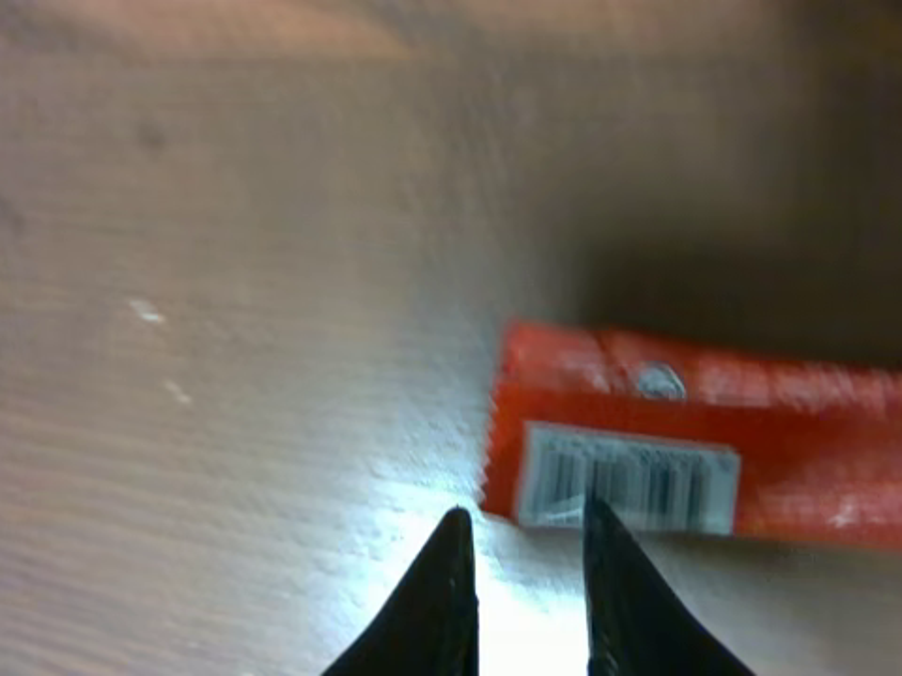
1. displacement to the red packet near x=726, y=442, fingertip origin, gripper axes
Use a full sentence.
For the tool tip to get to the red packet, move it 3.3 cm right, 1.8 cm up and 0.6 cm forward.
